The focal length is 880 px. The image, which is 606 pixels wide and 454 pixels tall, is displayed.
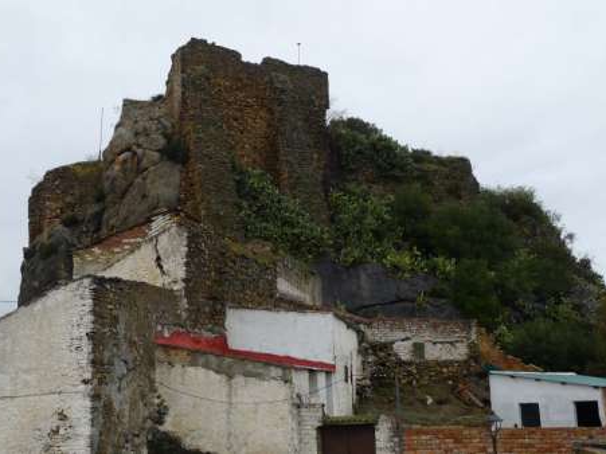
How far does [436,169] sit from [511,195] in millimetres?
3281

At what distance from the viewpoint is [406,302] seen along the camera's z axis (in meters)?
24.3

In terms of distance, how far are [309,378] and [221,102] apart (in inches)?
531

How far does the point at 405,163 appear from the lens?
3051cm

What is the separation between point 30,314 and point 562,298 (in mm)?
18184

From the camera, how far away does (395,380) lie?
20056 mm

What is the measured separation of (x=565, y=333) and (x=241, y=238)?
9.03 meters

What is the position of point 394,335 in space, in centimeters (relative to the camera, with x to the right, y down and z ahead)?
(219, 259, 2104)

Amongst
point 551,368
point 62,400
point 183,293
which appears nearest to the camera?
point 62,400

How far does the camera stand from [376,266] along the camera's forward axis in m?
24.8

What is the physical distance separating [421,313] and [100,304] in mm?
12893

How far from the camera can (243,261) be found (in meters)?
17.8

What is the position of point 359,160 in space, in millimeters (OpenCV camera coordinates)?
(1918, -2264, 29867)

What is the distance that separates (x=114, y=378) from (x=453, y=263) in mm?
14830

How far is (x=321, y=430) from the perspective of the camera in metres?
13.9

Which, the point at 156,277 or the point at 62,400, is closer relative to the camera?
the point at 62,400

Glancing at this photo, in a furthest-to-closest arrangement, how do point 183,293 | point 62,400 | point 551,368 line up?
point 551,368
point 183,293
point 62,400

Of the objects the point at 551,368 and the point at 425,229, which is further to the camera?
the point at 425,229

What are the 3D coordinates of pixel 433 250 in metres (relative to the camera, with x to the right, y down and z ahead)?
(3.97, 0.72, 26.84)

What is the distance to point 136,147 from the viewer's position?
2516 cm

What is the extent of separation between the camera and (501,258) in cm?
2723

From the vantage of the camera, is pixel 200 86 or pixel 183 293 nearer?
pixel 183 293

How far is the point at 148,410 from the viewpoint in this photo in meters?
13.8
